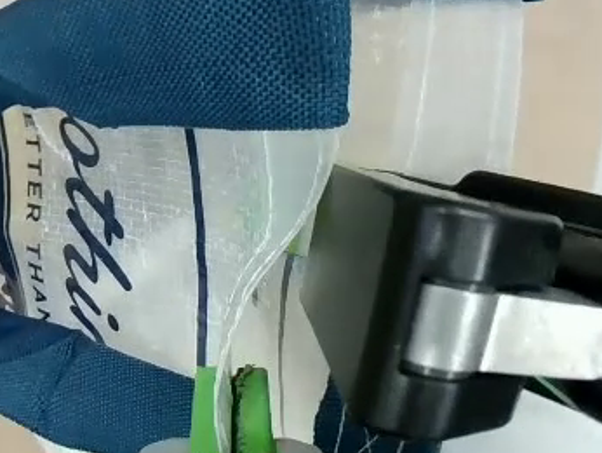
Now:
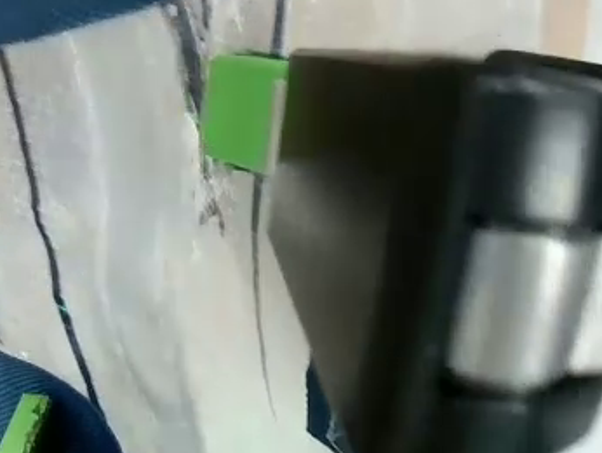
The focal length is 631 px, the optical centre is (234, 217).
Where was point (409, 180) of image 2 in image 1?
[388, 258]
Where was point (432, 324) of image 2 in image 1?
[395, 331]
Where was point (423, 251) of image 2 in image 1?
[392, 293]
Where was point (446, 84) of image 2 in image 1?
[408, 211]
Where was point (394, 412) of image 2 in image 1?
[374, 378]
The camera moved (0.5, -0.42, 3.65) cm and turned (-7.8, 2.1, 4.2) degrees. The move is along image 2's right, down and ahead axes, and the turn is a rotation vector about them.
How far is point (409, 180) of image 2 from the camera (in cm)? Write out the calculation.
Same point in image 1: (388, 258)
Lens distortion: small
With the camera's turn undone = (388, 258) rotated by (7.8, -2.1, -4.2) degrees = (363, 162)
Shift in x = 363 - 409 = -46 px
Pixels from centre = 363 - 234 = 129 px
Depth = (focal length * move right - pixels from centre * move ahead) / shift = (631 * 0.5 - 129 * 3.65) / (-46) = (315.5 - 470.85) / (-46) = -155.35 / (-46) = 3.4 cm
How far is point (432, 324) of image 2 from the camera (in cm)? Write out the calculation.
Same point in image 1: (395, 331)
Lens distortion: too large to triangulate
Depth ~ 3.5 cm
